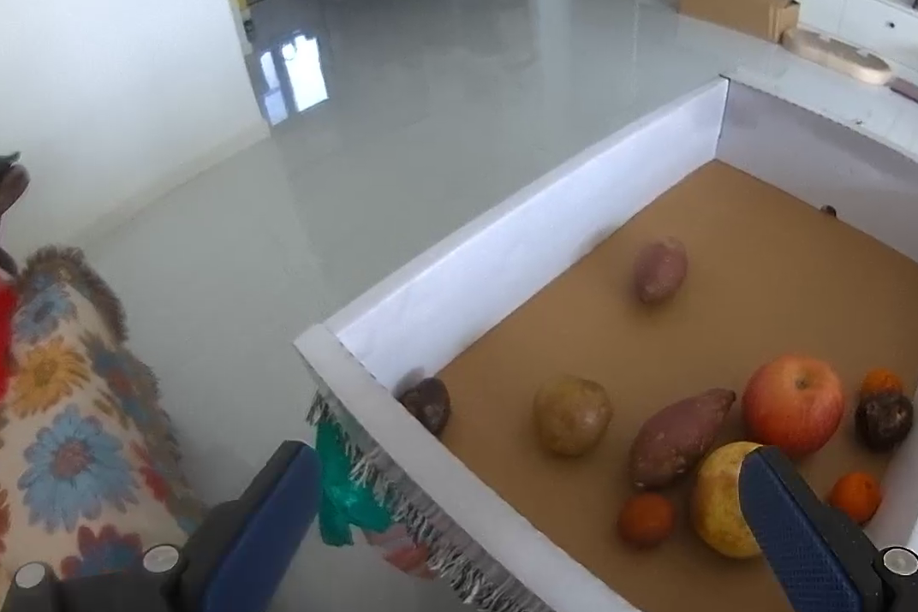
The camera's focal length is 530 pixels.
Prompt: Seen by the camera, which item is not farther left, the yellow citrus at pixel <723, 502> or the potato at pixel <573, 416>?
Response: the yellow citrus

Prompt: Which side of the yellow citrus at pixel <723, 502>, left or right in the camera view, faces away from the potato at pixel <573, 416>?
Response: right

